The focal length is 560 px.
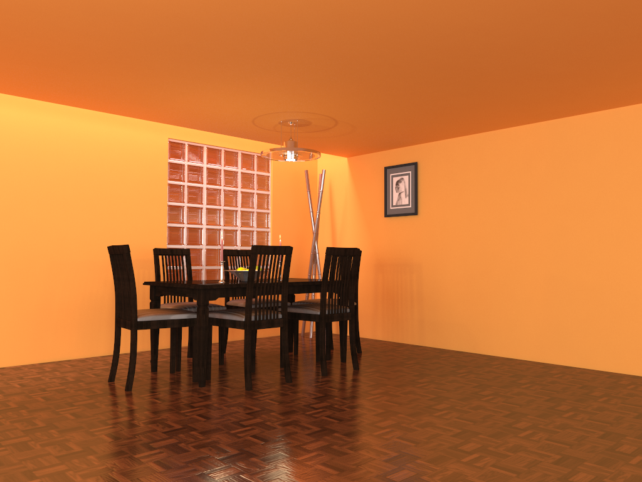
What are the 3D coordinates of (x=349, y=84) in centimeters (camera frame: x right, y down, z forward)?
(16, -89, 315)

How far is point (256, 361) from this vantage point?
393 cm

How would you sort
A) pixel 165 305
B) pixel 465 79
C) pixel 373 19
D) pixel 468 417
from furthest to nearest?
1. pixel 165 305
2. pixel 465 79
3. pixel 468 417
4. pixel 373 19

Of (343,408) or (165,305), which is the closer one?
(343,408)

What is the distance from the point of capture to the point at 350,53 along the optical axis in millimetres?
2680

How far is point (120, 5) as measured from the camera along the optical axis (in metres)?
2.19

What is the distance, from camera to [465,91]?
3.29 m

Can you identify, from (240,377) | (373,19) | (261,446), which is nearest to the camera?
(261,446)

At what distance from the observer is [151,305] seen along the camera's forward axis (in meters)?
3.57

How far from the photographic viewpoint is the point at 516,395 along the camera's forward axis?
297 cm

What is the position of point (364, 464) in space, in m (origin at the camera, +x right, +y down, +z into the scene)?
(0.15, 0.78, 1.95)

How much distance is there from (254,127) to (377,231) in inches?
61.3

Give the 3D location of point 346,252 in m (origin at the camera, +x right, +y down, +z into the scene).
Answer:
(0.16, 0.07, 3.56)

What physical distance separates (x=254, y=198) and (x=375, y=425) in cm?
312

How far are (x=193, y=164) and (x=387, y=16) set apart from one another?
283 cm

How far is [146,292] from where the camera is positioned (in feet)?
14.4

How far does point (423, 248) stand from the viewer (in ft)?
15.5

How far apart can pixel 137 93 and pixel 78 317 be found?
1724mm

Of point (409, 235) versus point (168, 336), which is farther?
point (409, 235)

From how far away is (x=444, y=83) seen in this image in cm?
313

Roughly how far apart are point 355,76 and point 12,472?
7.78 feet

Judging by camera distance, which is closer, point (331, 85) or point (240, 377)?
point (331, 85)

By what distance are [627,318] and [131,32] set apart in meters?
3.31
